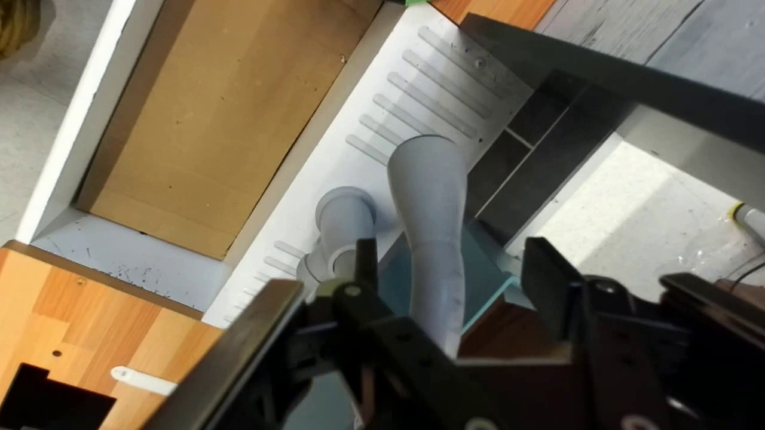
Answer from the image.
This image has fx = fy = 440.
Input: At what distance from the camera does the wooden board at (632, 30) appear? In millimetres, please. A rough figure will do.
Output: 213
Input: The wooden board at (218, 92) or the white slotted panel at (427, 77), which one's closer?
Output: white slotted panel
